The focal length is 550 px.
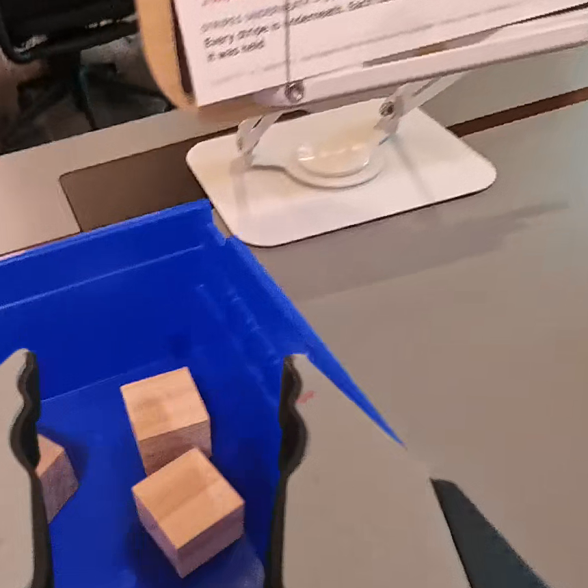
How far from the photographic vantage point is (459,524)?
8.6 cm

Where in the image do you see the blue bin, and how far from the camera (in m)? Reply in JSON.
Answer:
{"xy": [3, 317], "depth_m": 0.275}

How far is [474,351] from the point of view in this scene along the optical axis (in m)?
0.382

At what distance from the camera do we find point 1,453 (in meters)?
0.083

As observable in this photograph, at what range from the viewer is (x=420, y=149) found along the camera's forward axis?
0.554 metres

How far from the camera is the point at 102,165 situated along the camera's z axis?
52.7 centimetres

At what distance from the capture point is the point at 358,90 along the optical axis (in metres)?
0.363
